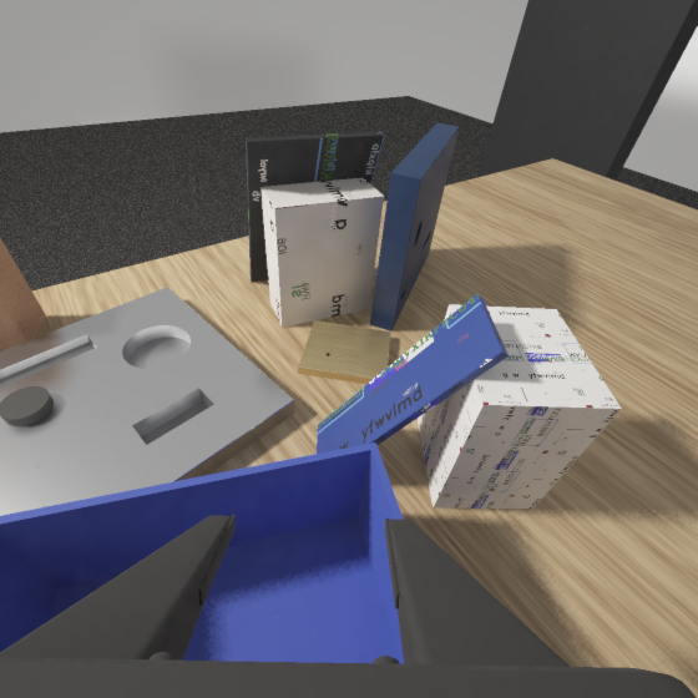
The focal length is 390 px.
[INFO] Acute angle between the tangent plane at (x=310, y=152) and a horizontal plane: 71 degrees
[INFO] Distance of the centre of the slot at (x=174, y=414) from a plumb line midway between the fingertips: 0.160 m
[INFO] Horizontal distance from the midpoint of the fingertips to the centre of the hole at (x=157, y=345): 0.237 m
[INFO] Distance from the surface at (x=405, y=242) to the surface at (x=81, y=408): 0.274 m
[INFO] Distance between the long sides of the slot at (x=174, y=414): 0.021 m
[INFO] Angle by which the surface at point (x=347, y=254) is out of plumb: 0 degrees
